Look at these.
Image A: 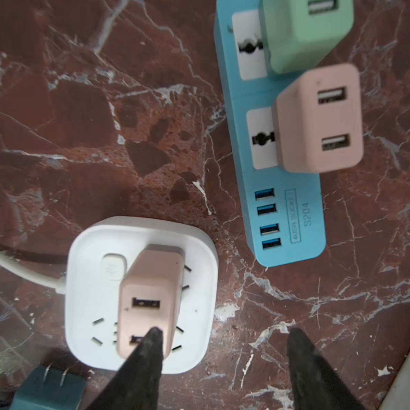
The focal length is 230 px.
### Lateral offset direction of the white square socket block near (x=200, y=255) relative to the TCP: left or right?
Relative to the gripper, the white square socket block near (x=200, y=255) is on the left.

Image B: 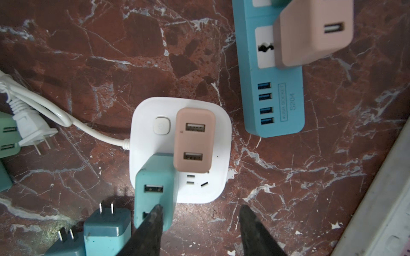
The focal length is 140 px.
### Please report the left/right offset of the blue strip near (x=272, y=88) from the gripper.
The off-center distance of the blue strip near (x=272, y=88) from the gripper centerline is 7 cm to the right.

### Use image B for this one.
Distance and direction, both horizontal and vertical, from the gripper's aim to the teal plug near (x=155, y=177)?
The gripper is lined up with the teal plug near (x=155, y=177) once it moves 3 cm to the left and 1 cm up.

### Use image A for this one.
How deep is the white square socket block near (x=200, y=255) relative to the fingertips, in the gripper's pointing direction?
The approach depth from the fingertips to the white square socket block near (x=200, y=255) is about 6 cm.

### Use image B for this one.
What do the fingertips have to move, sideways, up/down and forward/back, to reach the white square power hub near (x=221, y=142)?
The end effector reaches the white square power hub near (x=221, y=142) with its fingertips after moving 2 cm to the right, 1 cm up and 6 cm forward.

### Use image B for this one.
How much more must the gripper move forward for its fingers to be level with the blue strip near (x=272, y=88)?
The forward offset of the blue strip near (x=272, y=88) from the gripper's fingertips along the gripper's axis is 8 cm.

